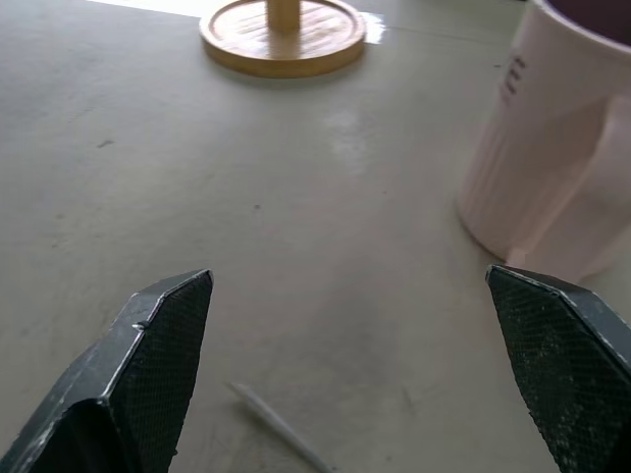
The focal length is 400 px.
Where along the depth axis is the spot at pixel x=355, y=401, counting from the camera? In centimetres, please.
~14.6 cm
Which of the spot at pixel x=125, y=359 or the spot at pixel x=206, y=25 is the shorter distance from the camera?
the spot at pixel x=125, y=359
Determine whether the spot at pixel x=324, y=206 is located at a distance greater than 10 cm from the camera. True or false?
true
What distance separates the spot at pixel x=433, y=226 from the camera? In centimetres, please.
~20.2 cm
